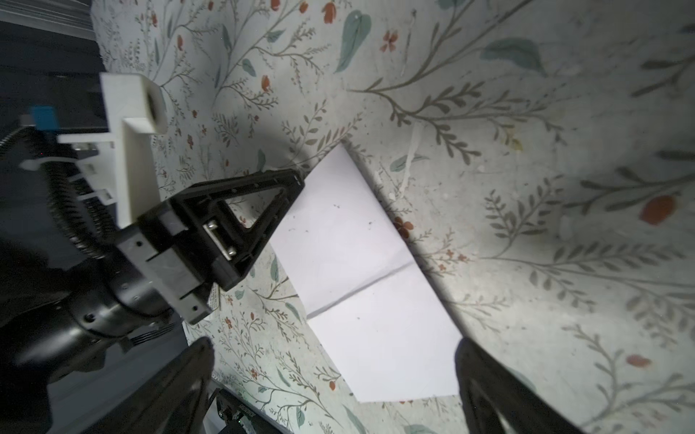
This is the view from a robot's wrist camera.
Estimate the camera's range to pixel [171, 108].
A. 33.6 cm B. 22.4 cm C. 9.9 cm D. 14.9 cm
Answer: A
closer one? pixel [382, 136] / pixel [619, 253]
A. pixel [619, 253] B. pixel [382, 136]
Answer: A
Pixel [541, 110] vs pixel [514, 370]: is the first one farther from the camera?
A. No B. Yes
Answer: A
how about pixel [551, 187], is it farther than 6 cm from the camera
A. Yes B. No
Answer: A
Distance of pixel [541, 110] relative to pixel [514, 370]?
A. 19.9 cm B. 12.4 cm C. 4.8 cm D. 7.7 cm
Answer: B
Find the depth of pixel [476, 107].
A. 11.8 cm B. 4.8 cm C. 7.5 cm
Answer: A
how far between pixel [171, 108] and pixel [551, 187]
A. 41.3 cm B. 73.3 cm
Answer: A
